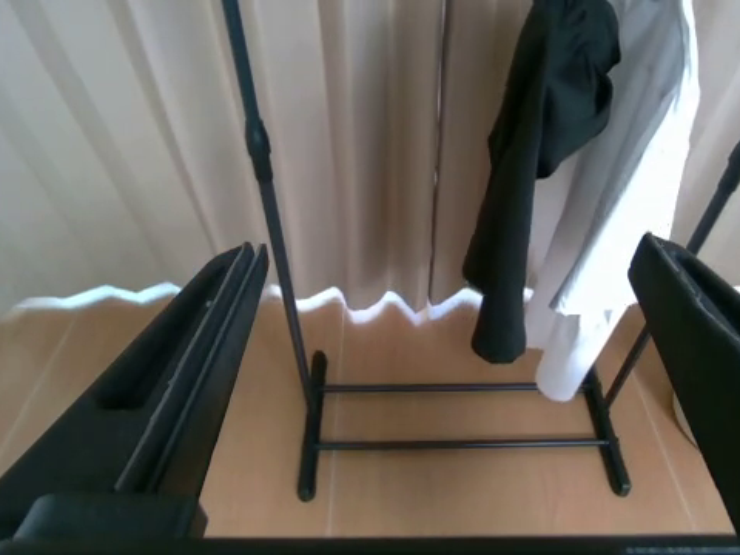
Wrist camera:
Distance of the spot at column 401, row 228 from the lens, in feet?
4.2ft
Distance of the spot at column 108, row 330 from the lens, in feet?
5.0ft
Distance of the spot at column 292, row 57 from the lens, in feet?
3.1ft
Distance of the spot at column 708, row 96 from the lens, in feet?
3.3ft
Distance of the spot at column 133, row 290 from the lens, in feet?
5.0ft
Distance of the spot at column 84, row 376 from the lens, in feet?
4.7ft
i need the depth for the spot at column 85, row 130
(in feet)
3.5ft
